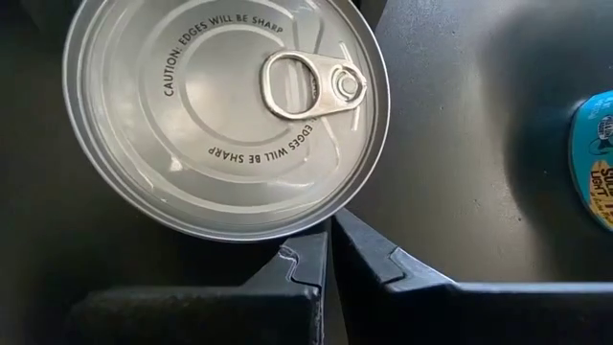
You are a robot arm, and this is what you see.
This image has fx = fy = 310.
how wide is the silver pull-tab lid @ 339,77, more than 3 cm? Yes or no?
No
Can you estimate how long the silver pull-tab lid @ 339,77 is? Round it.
It measures roughly 3 cm.
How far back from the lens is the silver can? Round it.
It's 8 cm away.
